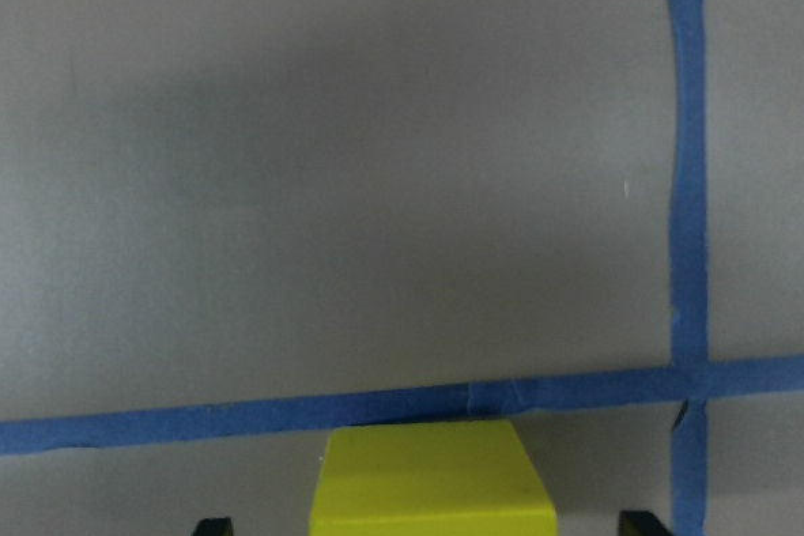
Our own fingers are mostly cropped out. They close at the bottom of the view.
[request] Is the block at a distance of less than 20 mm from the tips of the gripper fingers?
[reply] nope
